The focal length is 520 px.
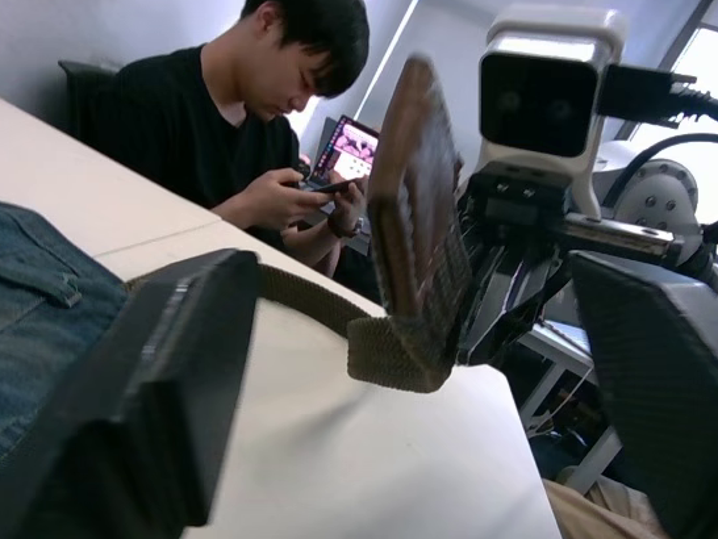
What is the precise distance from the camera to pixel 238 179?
0.972m

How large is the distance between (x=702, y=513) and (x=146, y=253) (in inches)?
18.40

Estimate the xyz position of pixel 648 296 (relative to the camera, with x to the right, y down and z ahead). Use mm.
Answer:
(44, 4, 76)

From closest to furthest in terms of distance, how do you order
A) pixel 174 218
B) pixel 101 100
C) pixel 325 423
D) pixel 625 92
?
pixel 625 92 < pixel 325 423 < pixel 174 218 < pixel 101 100

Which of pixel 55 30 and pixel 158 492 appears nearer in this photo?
pixel 158 492

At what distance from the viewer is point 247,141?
0.974 m

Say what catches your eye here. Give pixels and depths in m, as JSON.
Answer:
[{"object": "person", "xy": [234, 109], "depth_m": 0.923}]

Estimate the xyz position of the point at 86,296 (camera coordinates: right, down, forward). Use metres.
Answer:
(-0.160, 0.016, 0.304)

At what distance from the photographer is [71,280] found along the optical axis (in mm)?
305

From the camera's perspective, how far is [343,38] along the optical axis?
0.855 metres

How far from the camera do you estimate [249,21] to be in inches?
34.11

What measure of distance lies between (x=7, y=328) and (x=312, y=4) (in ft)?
2.425

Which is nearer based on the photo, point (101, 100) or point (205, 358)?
point (205, 358)

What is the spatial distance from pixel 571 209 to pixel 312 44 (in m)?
0.757

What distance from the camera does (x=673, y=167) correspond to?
261mm

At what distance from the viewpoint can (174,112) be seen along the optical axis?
83.7 cm

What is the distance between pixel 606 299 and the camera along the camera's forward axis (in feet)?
0.292
